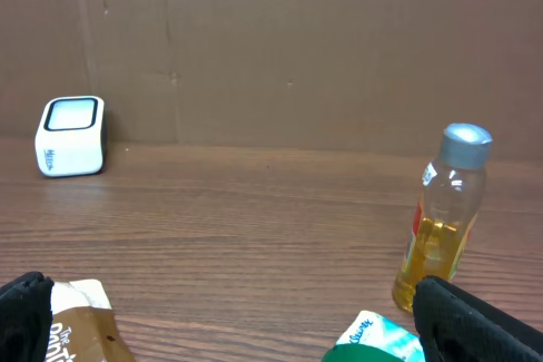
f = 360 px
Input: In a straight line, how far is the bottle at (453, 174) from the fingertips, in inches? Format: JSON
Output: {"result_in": 9.1}
